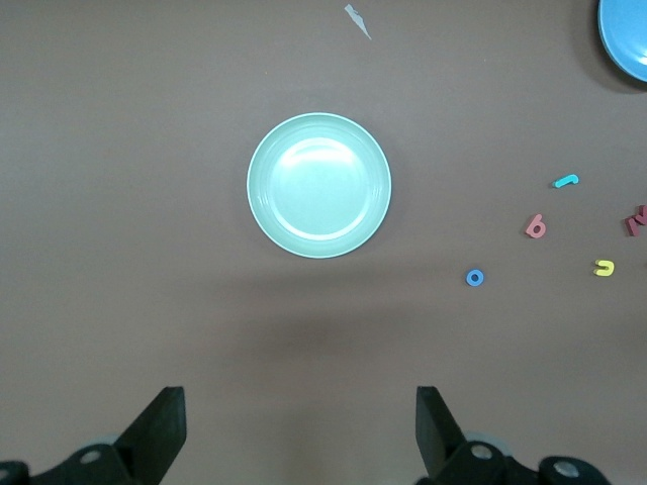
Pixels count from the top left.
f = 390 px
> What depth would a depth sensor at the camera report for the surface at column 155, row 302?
Approx. 584 millimeters
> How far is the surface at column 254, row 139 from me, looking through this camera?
Approx. 547 millimeters
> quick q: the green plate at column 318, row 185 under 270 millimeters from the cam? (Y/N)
N
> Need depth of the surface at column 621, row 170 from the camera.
Approx. 554 millimeters
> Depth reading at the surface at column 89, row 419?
Approx. 614 millimeters
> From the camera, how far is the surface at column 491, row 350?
Approx. 596 millimeters
